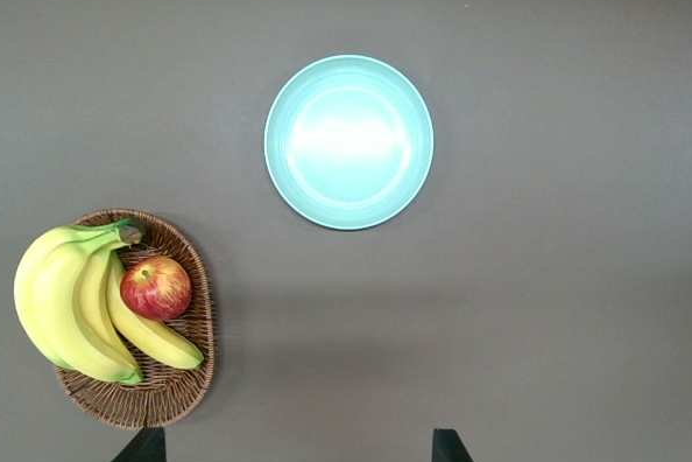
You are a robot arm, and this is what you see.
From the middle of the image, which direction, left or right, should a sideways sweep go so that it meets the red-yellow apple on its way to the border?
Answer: left
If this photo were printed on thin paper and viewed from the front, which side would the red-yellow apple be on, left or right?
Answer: left
